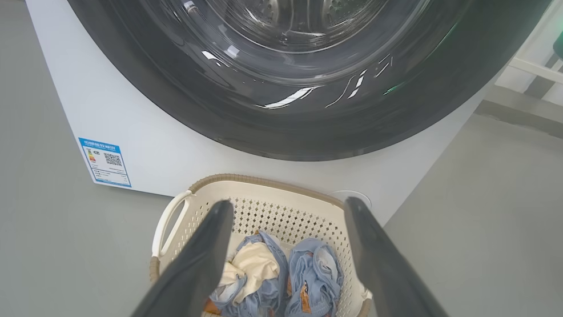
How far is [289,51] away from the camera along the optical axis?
1.230 feet

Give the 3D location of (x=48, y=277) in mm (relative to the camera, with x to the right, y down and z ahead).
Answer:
(-351, 179, 430)

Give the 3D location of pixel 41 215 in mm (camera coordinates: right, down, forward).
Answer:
(-414, 98, 496)

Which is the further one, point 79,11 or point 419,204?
point 419,204

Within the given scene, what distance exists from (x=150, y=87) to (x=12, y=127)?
1.658 ft

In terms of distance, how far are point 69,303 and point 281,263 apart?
1.020ft

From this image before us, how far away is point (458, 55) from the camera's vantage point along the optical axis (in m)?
0.28

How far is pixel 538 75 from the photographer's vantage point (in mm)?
1152

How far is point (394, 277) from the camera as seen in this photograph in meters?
0.07

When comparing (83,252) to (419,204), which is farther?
(419,204)

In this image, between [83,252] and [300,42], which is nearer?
[300,42]

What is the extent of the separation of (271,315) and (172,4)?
0.42m

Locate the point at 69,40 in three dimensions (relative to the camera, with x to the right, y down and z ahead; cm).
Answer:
(-25.8, -14.4, 34.7)

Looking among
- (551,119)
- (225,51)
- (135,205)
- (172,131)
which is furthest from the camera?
(551,119)

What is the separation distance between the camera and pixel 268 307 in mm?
388

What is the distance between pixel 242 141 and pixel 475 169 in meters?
0.79

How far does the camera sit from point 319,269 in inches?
16.19

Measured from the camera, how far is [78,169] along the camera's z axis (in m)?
0.57

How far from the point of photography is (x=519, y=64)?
112.7cm

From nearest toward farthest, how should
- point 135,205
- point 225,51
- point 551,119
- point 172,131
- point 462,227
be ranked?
point 225,51 < point 172,131 < point 135,205 < point 462,227 < point 551,119

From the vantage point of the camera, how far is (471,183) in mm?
784

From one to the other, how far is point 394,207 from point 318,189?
0.508ft
